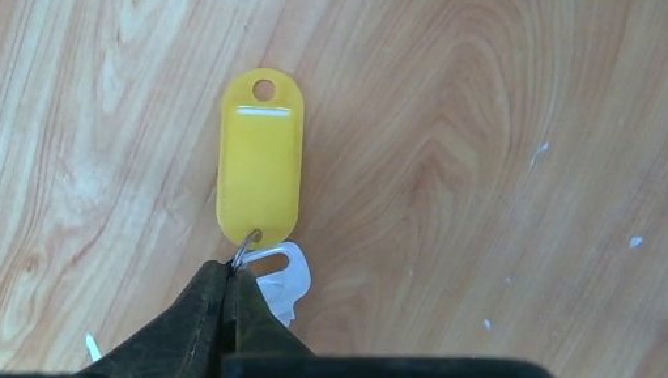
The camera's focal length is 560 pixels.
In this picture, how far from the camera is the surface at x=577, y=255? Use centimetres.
17.5 cm.

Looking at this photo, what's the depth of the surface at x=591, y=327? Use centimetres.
18.0 cm.

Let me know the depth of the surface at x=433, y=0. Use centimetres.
15.6 cm.

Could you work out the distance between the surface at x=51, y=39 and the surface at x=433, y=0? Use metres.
0.104 m.

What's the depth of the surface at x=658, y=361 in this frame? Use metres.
0.185 m.

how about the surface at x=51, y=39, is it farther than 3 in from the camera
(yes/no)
Yes.

